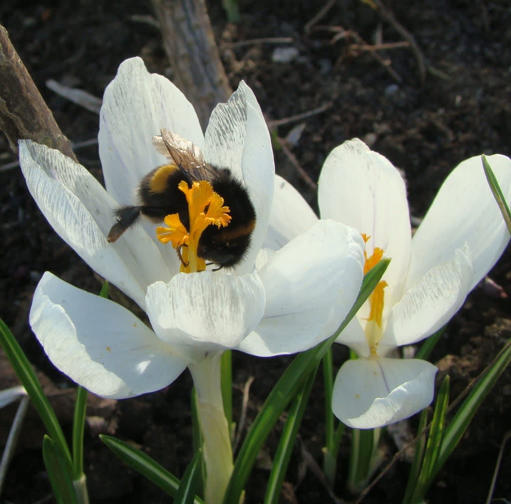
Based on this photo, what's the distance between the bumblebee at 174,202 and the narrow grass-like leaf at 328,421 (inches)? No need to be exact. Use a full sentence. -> The bumblebee at 174,202 and the narrow grass-like leaf at 328,421 are 2 inches apart.
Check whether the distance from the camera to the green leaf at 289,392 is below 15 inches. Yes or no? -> Yes.
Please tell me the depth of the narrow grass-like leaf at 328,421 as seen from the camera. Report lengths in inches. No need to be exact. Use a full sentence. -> The camera's distance to the narrow grass-like leaf at 328,421 comes out to 8 inches.
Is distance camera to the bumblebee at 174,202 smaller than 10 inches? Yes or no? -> Yes.
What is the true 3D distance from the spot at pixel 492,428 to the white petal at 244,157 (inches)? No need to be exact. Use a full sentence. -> The 3D distance between the spot at pixel 492,428 and the white petal at 244,157 comes to 4 inches.
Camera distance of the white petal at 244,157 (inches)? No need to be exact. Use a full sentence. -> From the viewpoint of this photo, the white petal at 244,157 is 7 inches away.
